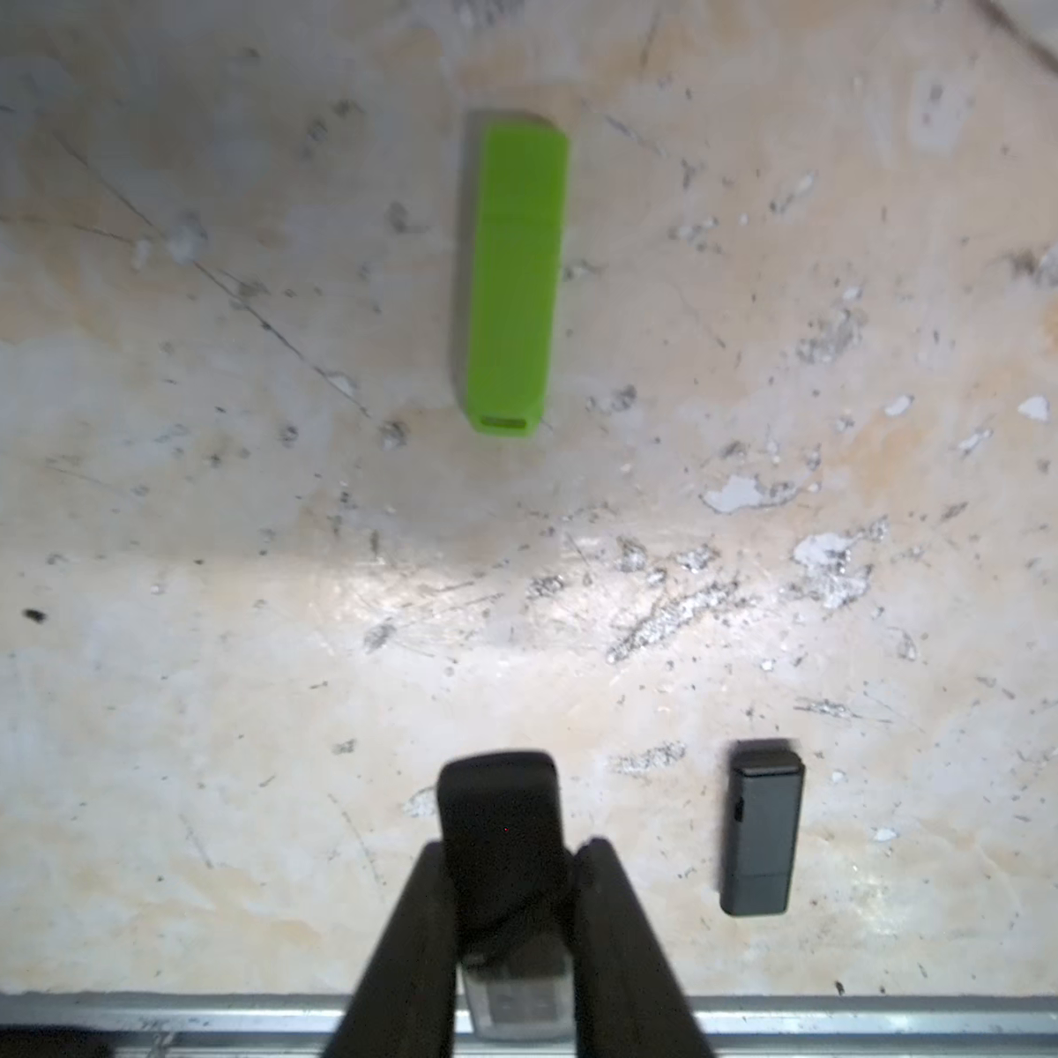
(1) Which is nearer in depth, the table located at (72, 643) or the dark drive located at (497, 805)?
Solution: The dark drive
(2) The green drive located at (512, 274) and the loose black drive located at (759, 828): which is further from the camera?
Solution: The loose black drive
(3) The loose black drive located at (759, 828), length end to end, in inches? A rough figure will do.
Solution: 2 inches
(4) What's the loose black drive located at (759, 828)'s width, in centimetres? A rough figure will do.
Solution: 2 centimetres
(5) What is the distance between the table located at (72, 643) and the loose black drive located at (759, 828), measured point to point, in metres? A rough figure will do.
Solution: 0.20 metres
